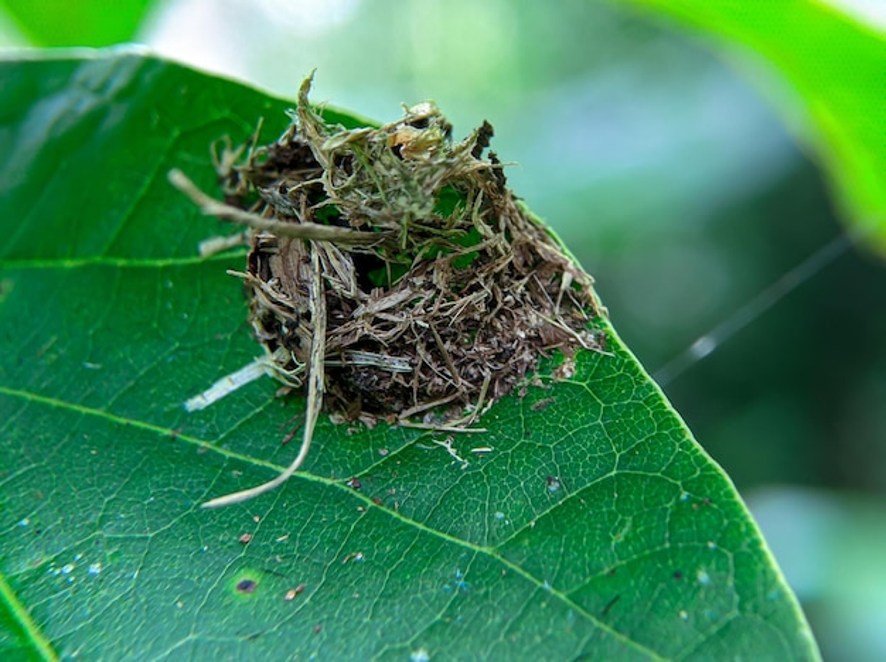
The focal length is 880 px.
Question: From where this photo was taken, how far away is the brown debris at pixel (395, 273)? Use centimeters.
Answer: 6.0 cm

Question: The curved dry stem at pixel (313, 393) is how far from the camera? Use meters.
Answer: 0.055 m

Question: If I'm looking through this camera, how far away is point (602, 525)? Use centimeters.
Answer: 5.1 cm

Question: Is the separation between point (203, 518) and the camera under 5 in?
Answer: Yes

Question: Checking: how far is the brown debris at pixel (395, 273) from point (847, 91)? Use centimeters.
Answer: 4.1 cm

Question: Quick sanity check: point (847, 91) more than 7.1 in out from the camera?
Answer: No

